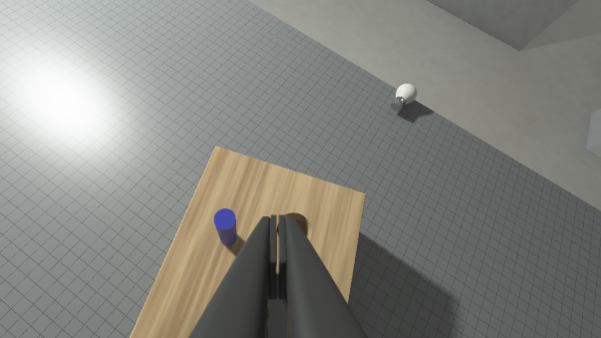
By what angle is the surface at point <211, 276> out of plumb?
Approximately 90 deg.
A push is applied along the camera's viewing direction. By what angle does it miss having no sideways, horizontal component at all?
Approximately 25 deg.
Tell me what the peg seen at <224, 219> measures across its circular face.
Approximately 12 mm.
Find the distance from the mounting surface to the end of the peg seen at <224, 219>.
Approximately 59 mm.
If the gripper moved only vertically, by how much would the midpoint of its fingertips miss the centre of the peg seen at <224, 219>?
Approximately 27 mm.
